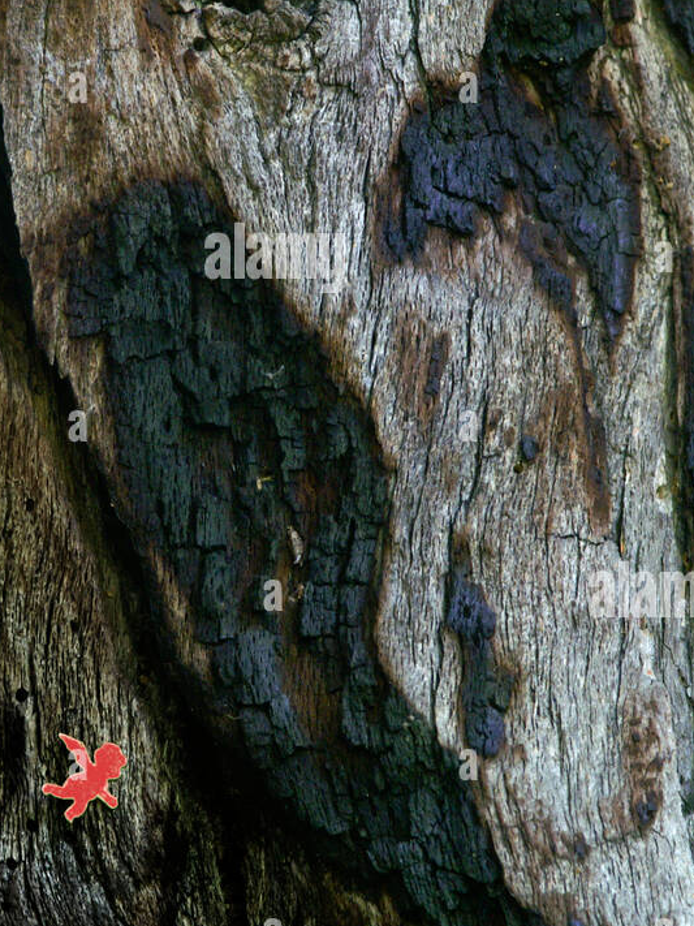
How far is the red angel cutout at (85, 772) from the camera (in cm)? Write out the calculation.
Edge pixels: (84, 744), (67, 819)
Physical span ≈ 14.8 cm
Apparent span = sqrt((84 - 67)^2 + (819 - 744)^2) = 77 px
Focal length ≈ 1290 px
Distance = focal length * physical span / apparent span = 1290 * 14.8 / 77 = 247.9 cm
